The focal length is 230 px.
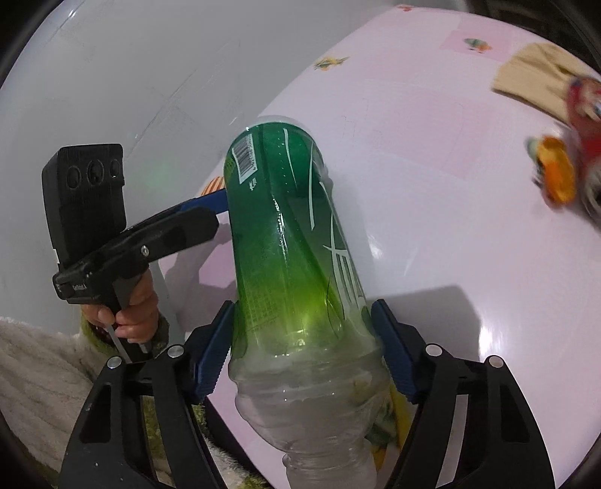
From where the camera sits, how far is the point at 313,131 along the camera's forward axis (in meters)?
0.205

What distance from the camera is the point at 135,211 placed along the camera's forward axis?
30.8cm

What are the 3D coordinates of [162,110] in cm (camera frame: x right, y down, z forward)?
(-21.4, -20.3, 24.7)

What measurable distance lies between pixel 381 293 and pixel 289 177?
0.254 feet

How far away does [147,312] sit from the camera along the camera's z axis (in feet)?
0.511

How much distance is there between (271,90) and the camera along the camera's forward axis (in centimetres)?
32.1

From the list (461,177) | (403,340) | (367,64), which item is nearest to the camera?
(403,340)

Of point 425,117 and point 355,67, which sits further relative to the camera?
point 355,67

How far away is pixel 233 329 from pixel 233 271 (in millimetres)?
100

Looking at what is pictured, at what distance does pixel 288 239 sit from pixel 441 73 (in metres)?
0.226

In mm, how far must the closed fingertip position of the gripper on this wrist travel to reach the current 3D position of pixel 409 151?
126

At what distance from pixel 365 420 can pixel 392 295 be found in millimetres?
65

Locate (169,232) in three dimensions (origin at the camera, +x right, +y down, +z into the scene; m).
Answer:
(-0.065, -0.007, 0.095)

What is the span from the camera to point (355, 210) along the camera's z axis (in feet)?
0.481

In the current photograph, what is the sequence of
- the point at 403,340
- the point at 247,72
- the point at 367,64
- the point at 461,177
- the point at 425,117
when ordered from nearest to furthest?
the point at 403,340 < the point at 461,177 < the point at 425,117 < the point at 367,64 < the point at 247,72

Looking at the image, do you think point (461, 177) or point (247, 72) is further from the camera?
point (247, 72)

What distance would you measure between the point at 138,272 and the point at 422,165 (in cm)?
17.9

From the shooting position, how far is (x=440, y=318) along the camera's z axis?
0.096 m

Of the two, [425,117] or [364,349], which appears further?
[425,117]

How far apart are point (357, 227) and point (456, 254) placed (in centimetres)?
6.3

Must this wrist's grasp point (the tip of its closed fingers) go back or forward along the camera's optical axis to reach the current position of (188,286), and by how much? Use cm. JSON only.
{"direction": "forward", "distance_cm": 10.1}

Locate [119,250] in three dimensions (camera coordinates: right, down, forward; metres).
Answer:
(-0.092, 0.001, 0.086)

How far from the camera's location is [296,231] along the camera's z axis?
9.7 centimetres

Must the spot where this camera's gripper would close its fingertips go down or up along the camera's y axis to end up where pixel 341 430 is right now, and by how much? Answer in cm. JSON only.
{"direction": "down", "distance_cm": 3.2}

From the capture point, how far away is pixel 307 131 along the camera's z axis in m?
0.210

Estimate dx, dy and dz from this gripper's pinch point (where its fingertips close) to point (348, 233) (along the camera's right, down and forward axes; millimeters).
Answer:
(25, -46, 13)

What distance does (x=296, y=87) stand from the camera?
0.910 feet
